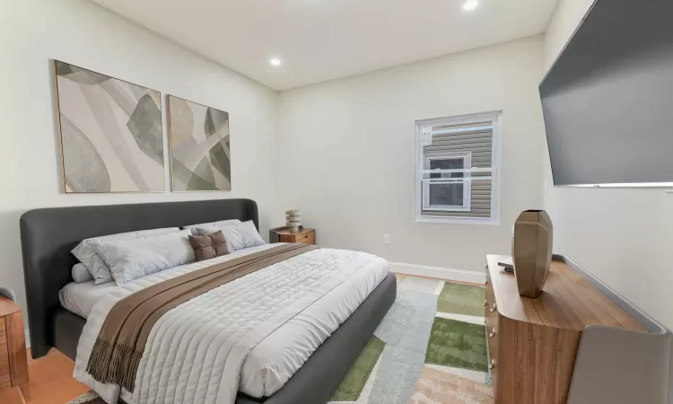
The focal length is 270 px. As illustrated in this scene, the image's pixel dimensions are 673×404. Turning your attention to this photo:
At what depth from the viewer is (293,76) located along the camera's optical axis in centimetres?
401

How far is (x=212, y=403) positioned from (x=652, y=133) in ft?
6.27

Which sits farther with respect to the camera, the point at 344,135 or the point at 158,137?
the point at 344,135

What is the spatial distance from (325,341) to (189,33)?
3.24 m

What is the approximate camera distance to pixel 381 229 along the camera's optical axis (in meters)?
3.95

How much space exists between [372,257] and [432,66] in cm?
255

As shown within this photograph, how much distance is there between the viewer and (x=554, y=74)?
156 centimetres

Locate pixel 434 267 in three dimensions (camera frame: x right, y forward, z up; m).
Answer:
(1.29, 3.62, -0.86)

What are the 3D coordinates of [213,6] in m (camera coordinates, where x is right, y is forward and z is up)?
(-1.10, 2.46, 1.75)

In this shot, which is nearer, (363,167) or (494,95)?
(494,95)

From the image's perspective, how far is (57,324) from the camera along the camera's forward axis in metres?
2.00

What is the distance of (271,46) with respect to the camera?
10.3 ft

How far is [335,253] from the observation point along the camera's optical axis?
9.15 ft

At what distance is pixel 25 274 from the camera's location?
1989mm

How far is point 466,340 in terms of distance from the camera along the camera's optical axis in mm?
2154

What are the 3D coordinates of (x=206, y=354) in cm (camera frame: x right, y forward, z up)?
(-60, 128, -71)

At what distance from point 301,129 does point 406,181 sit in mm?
1924

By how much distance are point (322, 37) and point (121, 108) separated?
2114 mm

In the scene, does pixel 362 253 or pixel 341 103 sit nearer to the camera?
pixel 362 253

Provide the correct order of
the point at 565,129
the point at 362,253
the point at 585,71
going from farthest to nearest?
the point at 362,253 > the point at 565,129 > the point at 585,71

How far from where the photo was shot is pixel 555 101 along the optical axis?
5.37 feet

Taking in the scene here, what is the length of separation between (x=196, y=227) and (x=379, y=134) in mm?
2614

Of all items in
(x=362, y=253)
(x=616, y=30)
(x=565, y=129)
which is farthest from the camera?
(x=362, y=253)
